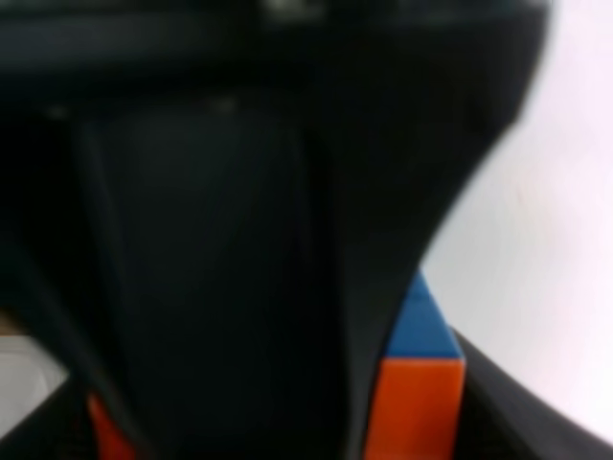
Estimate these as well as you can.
[request] Depth to the spot at pixel (511, 204), please. (Unit: mm)
[reply] 444 mm
[request] The spot at pixel (565, 281) — depth (mm)?
[reply] 422 mm
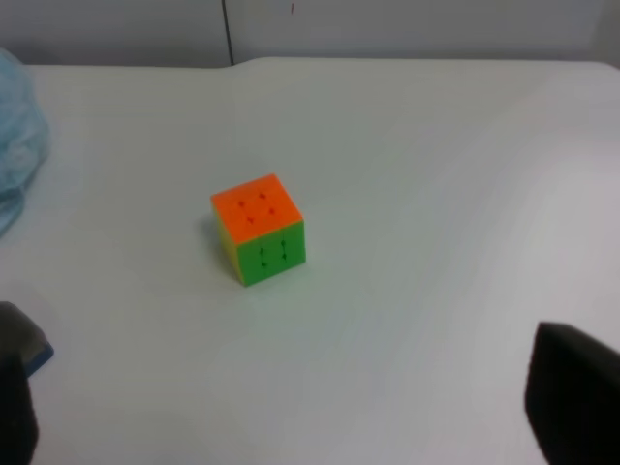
[request] Depth to the spot at pixel (125, 164), please. (Unit: mm)
[reply] 553 mm
[request] The spot at pixel (162, 276) — depth (mm)?
[reply] 470 mm
